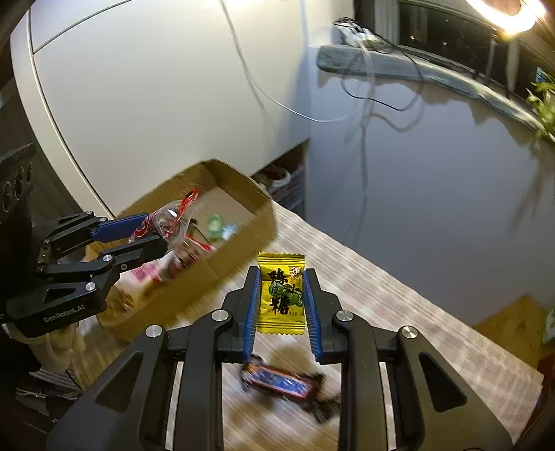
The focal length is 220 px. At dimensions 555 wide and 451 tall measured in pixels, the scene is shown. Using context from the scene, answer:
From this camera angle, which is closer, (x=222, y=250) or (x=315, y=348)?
(x=315, y=348)

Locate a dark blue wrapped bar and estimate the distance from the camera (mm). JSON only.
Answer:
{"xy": [281, 383], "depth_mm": 162}

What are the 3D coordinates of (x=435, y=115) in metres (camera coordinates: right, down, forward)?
(0.364, -0.251, 0.355)

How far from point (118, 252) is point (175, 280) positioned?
7.8 centimetres

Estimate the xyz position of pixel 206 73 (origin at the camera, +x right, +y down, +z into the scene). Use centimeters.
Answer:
(-14.2, -30.0, 33.8)

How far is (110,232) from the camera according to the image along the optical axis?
0.473ft

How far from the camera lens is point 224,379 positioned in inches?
7.16

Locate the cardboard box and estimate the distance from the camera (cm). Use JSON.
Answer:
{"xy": [221, 275], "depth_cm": 24.8}

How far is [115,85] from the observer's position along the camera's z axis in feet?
0.740

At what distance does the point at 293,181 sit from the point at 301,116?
0.255m

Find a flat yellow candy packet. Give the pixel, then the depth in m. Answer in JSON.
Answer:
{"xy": [282, 295], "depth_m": 0.113}

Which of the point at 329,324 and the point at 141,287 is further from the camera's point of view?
the point at 141,287

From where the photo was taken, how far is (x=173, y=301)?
0.685 feet

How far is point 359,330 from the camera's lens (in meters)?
0.069

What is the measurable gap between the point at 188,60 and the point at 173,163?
0.699 ft

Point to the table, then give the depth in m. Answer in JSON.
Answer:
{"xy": [401, 314], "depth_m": 0.202}

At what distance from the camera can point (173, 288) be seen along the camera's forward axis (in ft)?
0.636

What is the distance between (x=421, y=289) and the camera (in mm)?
711

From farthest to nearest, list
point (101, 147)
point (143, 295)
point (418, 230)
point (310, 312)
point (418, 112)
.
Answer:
point (418, 230) → point (418, 112) → point (101, 147) → point (143, 295) → point (310, 312)

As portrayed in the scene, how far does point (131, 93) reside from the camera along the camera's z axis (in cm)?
25.7
